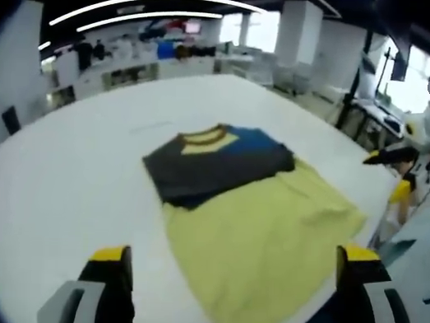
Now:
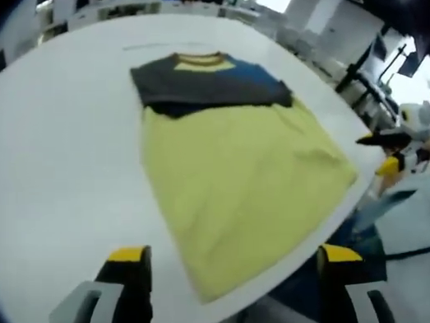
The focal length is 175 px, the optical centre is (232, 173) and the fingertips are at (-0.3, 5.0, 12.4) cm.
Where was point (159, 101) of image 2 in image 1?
[178, 196]
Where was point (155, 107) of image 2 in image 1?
[173, 202]
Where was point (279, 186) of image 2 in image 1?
[288, 256]
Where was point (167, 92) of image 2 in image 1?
[182, 184]
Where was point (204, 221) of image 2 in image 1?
[226, 294]
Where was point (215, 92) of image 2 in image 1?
[223, 175]
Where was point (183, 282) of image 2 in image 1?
out of view
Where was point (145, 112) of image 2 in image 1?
[164, 208]
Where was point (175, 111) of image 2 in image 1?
[191, 202]
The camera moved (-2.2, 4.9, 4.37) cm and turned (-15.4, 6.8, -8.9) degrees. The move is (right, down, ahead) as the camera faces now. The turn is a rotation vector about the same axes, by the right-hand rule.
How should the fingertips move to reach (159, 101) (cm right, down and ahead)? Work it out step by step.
In image 1: (178, 196)
Lens distortion: too large to triangulate
Depth ~ 21.5 cm
Right of the camera ~ -10.1 cm
Down from the camera ~ -10.0 cm
From the fingertips = (right, down, depth) - fingertips = (-10.1, -10.0, 21.5) - (-0.3, 5.0, 12.4) = (-9.8, -15.0, 9.1) cm
Between the fingers? no
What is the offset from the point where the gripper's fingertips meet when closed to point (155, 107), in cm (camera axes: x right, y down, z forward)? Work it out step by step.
In image 1: (173, 202)
Lens distortion: too large to triangulate
Depth ~ 21.6 cm
Right of the camera ~ -10.7 cm
Down from the camera ~ -9.2 cm
From the fingertips = (right, down, depth) - fingertips = (-10.7, -9.2, 21.6) - (-0.3, 5.0, 12.4) = (-10.4, -14.2, 9.2) cm
Between the fingers? no
